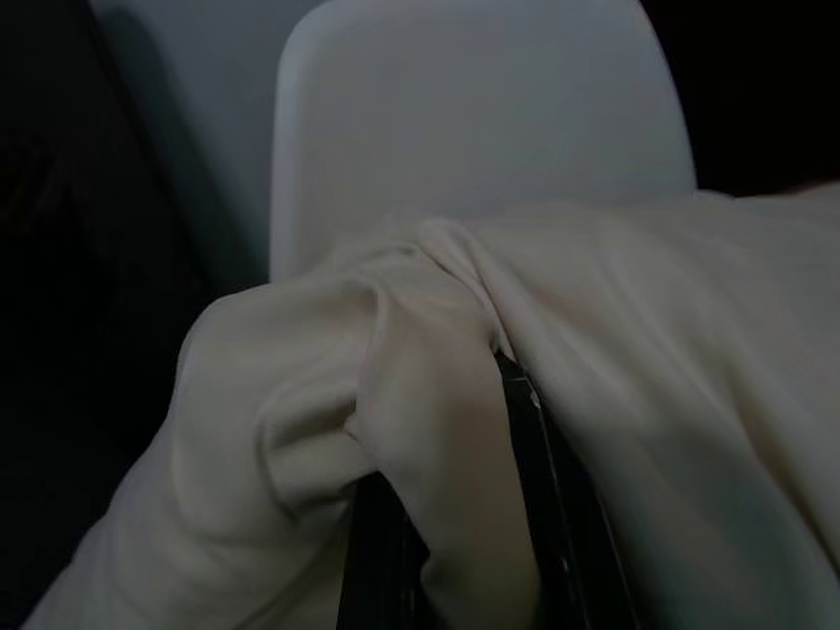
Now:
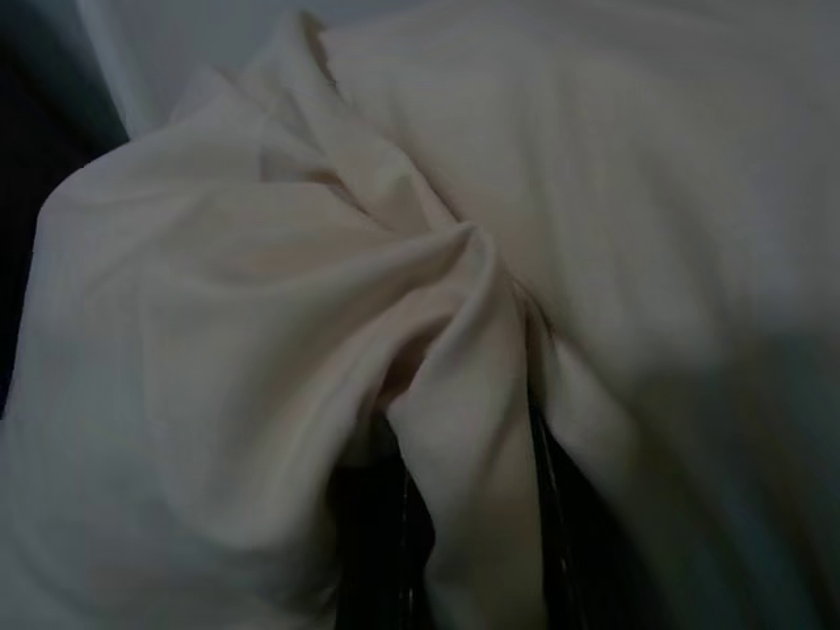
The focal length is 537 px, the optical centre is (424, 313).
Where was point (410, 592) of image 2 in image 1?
on the gripper
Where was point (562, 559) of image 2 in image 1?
on the gripper
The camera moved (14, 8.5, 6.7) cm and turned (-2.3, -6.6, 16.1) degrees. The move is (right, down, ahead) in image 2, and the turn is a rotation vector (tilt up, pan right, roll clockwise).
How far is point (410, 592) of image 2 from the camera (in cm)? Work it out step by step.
Same point in image 1: it moves with the camera, so can't triangulate
Depth by eye ≈ 5.9 cm
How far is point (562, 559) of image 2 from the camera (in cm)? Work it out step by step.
Same point in image 1: it moves with the camera, so can't triangulate
Depth by eye ≈ 5.8 cm
